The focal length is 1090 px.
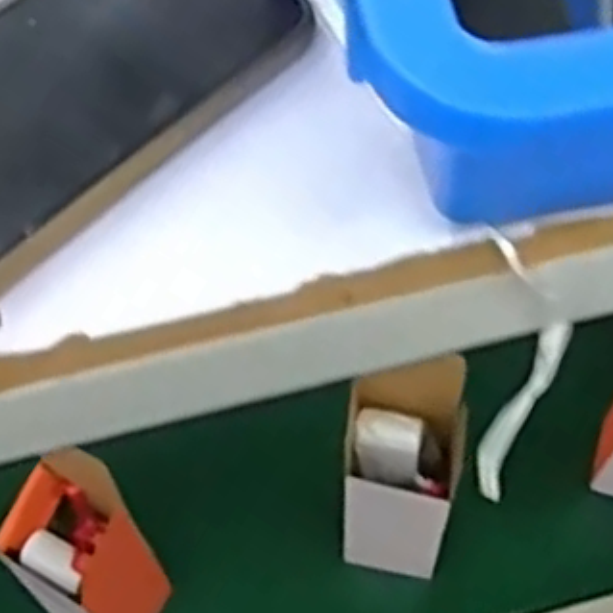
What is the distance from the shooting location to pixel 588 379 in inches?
32.82

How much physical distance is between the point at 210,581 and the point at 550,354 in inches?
21.99

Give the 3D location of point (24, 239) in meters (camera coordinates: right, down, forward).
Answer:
(-0.070, -0.017, 0.274)

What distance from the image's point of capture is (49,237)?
0.907 feet

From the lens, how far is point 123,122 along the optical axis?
29.1 centimetres

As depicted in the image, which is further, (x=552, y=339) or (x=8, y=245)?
(x=552, y=339)

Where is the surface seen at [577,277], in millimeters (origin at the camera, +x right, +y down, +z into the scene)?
(76, -8, 301)

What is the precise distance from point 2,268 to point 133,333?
3.6 cm

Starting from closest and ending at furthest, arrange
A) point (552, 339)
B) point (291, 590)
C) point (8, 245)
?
point (8, 245) → point (552, 339) → point (291, 590)

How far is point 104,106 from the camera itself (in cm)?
29.4

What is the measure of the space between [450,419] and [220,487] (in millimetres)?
216

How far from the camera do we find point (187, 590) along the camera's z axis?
32.63 inches

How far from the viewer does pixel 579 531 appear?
33.30 inches

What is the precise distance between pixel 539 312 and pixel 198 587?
0.570 metres

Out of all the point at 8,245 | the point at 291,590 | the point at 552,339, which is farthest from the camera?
the point at 291,590

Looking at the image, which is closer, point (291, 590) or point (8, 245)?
point (8, 245)

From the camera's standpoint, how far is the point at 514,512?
0.856m

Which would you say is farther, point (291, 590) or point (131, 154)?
point (291, 590)

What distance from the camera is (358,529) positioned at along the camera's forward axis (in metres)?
0.765

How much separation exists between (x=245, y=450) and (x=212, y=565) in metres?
0.098

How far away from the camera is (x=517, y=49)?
199 millimetres

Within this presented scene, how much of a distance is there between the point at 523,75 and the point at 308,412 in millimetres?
592

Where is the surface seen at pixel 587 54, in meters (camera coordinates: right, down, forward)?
(0.052, -0.047, 0.198)
